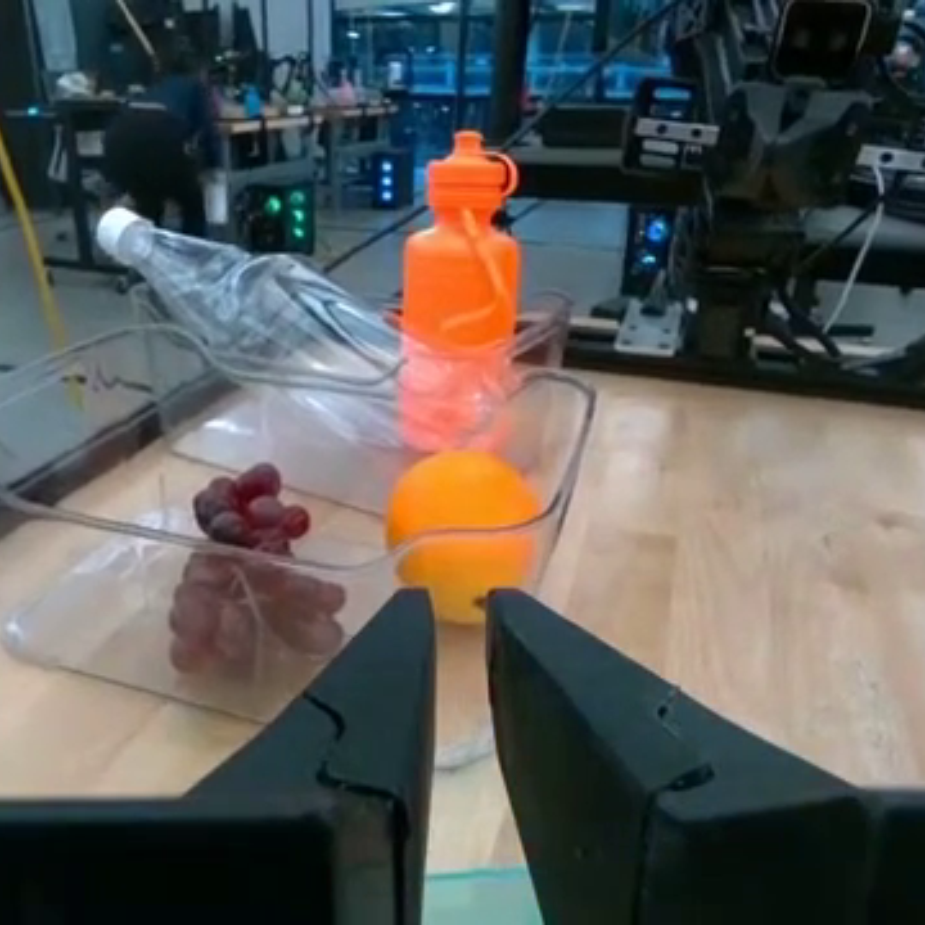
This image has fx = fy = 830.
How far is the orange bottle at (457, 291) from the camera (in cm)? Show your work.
Physical size ~ 6.7 cm
Edge pixels: (405, 289), (515, 294)
Size in the image = sqrt((515 - 405)**2 + (294 - 289)**2) = 110 px
Depth = focal length * physical size / size in the image = 830 * 6.7 / 110 = 50.6 cm
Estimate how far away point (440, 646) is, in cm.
37.5
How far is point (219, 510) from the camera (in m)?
0.37
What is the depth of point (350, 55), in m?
5.16
